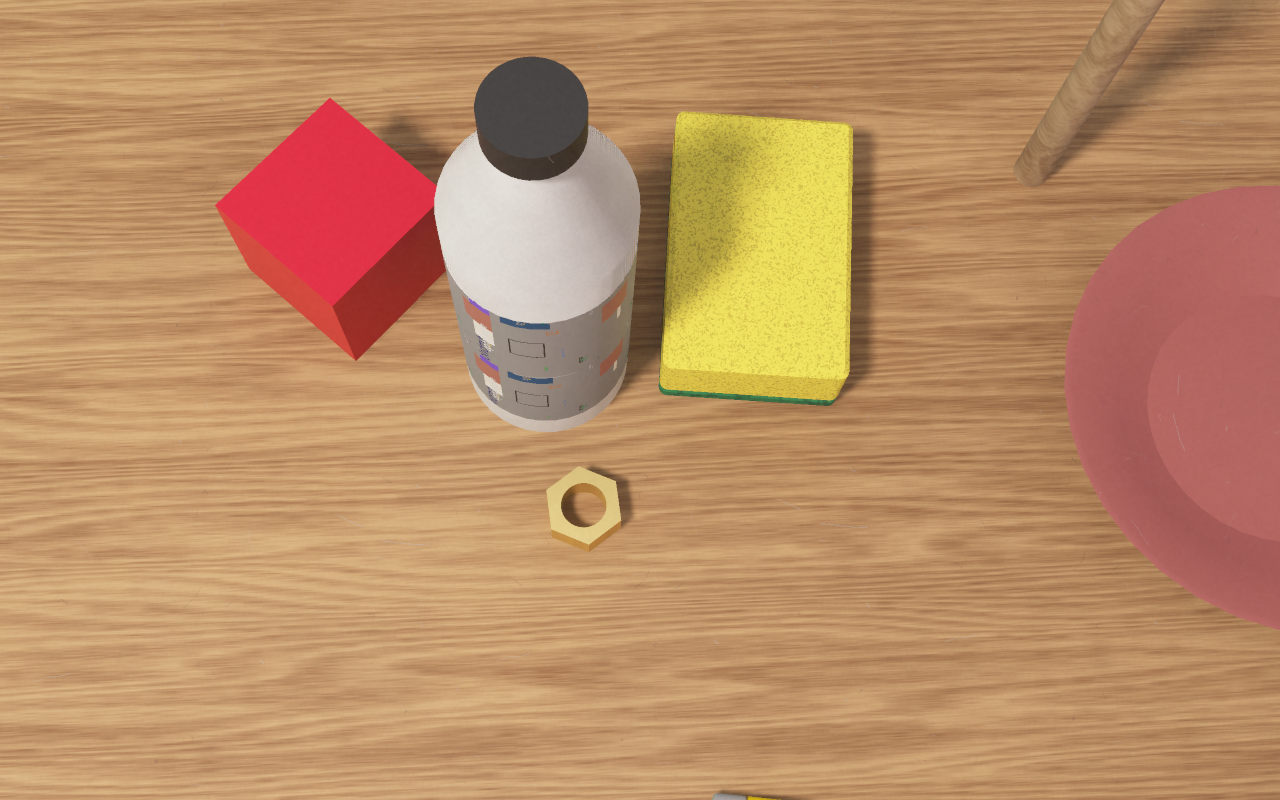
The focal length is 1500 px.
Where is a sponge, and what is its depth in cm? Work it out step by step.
Position in the image: (758, 259)
Edge pixels: (752, 400), (768, 117)
Size in the image = sqrt((768 - 752)^2 + (400 - 117)^2) = 283 px
Real size: about 10.9 cm
Depth = focal length * real size / size in the image = 1500 * 10.9 / 283 = 57.8 cm
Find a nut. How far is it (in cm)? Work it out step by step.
Position in the image: (588, 485)
Edge pixels: (578, 466), (589, 551)
Size in the image = sqrt((589 - 578)^2 + (551 - 466)^2) = 86 px
Real size: about 3.2 cm
Depth = focal length * real size / size in the image = 1500 * 3.2 / 86 = 55.8 cm
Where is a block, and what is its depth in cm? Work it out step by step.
Position in the image: (338, 228)
Edge pixels: (269, 154), (416, 300)
Size in the image = sqrt((416 - 269)^2 + (300 - 154)^2) = 207 px
Real size: about 7.8 cm
Depth = focal length * real size / size in the image = 1500 * 7.8 / 207 = 56.5 cm
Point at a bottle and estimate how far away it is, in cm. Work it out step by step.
Position in the image: (540, 248)
Edge pixels: (445, 264), (638, 223)
Size in the image = sqrt((638 - 445)^2 + (264 - 223)^2) = 197 px
Real size: about 5.8 cm
Depth = focal length * real size / size in the image = 1500 * 5.8 / 197 = 44.2 cm
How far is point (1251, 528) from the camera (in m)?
0.562
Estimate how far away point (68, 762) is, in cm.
52.4
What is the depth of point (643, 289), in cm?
58.7
